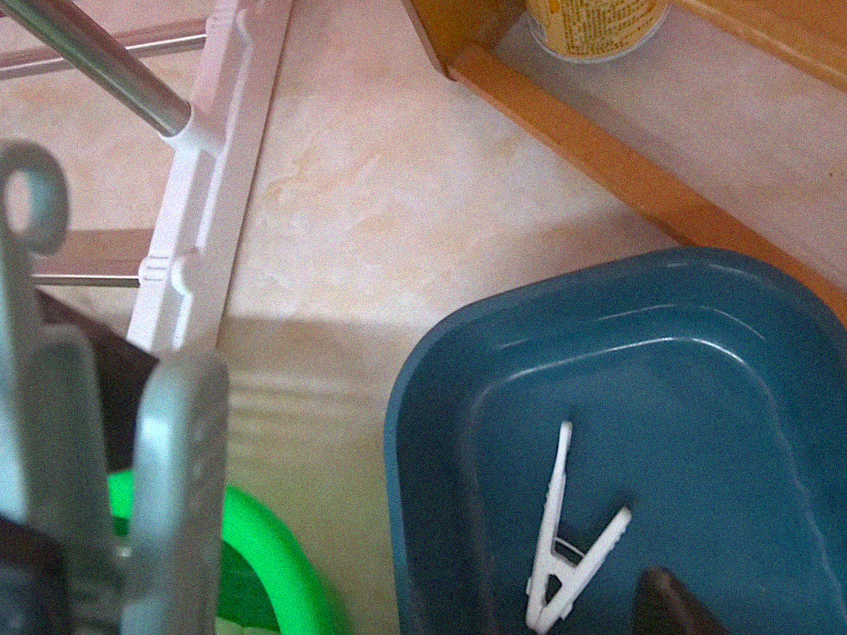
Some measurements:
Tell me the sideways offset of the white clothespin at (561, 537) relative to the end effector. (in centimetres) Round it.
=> 6 cm to the right, more or less.
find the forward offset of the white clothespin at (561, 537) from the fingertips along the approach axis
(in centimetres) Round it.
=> Something like 12 cm.
